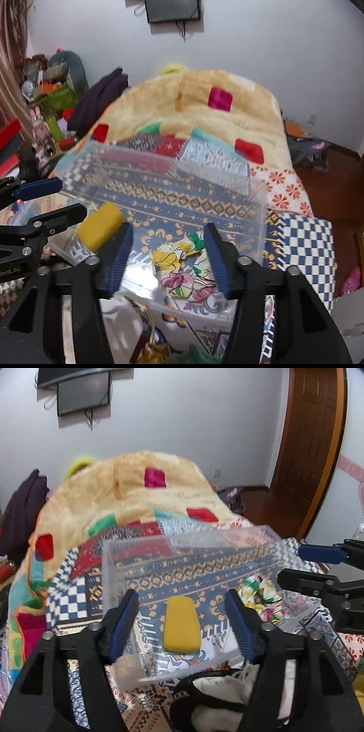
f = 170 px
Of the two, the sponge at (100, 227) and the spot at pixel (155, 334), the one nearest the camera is the spot at pixel (155, 334).
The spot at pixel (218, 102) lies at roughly 22.0 in from the camera.
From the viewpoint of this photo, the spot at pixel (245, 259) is 3.1 in away.
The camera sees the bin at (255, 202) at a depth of 7.6 in.
